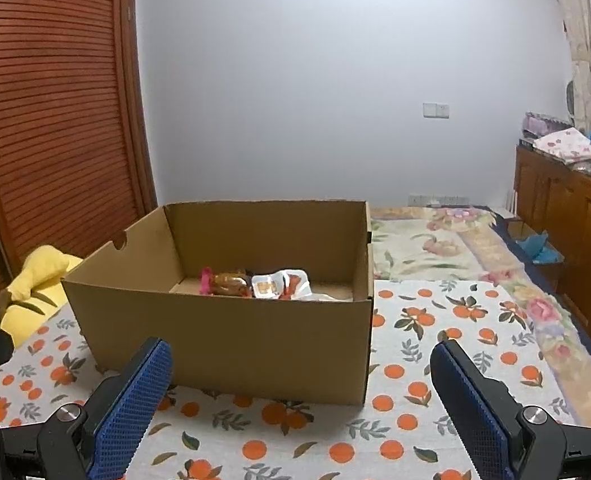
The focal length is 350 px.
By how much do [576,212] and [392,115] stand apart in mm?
1236

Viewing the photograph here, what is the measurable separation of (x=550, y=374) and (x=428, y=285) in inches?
8.91

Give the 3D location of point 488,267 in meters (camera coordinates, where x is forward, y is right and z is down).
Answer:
(1.026, 0.641, 0.089)

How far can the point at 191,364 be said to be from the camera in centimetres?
30.7

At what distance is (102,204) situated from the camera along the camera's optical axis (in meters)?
1.139

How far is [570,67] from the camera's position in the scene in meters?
1.595

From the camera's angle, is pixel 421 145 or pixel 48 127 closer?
pixel 48 127

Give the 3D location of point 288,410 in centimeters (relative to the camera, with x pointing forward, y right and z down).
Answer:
(29.8, -0.7, 16.0)

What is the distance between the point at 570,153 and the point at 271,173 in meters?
1.830

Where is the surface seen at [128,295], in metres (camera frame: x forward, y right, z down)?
(0.279, -0.148, 0.049)

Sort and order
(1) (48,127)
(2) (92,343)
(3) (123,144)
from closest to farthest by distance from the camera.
(2) (92,343) < (1) (48,127) < (3) (123,144)

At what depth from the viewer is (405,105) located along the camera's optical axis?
1968 millimetres

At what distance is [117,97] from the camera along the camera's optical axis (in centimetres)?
117.0

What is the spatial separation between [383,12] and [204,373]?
217.5cm

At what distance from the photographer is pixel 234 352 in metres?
0.286

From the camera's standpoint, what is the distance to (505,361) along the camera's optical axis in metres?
0.315

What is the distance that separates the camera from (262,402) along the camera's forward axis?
308 mm

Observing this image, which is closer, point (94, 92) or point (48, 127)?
point (48, 127)

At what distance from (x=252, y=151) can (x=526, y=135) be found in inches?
72.41

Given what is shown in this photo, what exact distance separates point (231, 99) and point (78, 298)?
2052 millimetres

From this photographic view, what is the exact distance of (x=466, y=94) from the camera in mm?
1868

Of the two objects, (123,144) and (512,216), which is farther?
(512,216)

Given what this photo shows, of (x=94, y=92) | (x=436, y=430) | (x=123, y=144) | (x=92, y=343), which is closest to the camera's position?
(x=436, y=430)
